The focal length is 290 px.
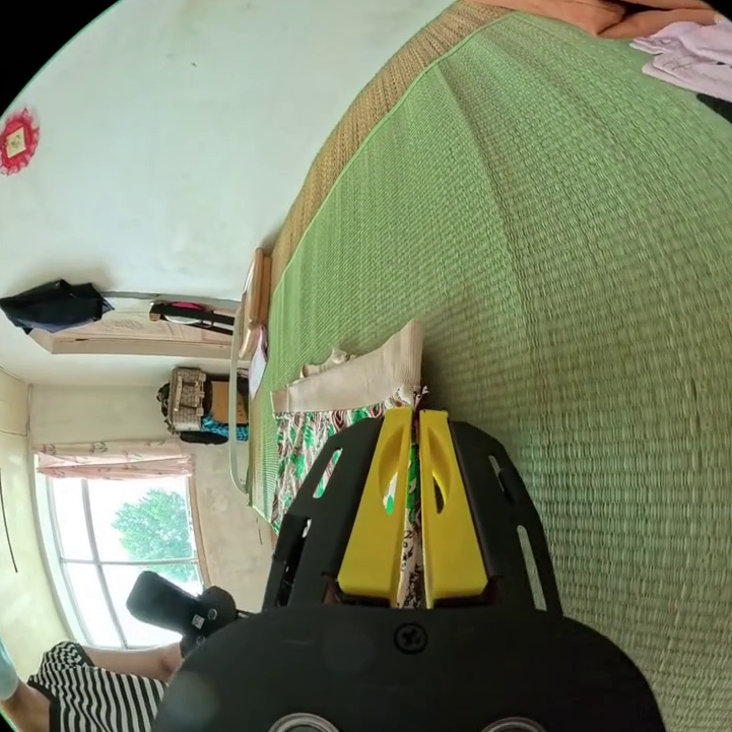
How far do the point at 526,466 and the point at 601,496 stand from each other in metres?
0.048

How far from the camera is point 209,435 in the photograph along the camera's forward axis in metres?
2.646

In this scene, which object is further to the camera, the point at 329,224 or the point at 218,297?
the point at 218,297

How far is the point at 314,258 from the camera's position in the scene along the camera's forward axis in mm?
586

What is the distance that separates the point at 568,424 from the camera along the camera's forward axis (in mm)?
124

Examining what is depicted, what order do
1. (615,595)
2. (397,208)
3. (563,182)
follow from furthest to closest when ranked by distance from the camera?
(397,208) > (563,182) > (615,595)

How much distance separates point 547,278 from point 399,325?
15.6cm

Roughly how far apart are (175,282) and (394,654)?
5.188 feet

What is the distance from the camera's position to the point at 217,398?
2456 millimetres

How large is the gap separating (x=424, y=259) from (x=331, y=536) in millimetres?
249

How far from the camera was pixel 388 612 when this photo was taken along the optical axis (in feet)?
0.134

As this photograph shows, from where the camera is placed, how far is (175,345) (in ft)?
6.790

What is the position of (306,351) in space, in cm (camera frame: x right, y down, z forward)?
(-11.9, -3.0, 57.2)

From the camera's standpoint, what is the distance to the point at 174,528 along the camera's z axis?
2.506 meters

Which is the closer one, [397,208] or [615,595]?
[615,595]

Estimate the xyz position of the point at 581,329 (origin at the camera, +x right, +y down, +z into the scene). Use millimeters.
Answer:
(113, -25, 125)

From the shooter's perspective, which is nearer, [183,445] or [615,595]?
[615,595]

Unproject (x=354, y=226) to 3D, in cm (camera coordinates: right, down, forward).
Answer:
(-2.3, -21.7, 43.0)

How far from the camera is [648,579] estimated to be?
0.207 feet

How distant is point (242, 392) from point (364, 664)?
2825 millimetres

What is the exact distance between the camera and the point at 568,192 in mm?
135

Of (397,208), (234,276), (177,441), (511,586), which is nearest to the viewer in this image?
(511,586)

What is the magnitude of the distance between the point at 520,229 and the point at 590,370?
0.347 ft
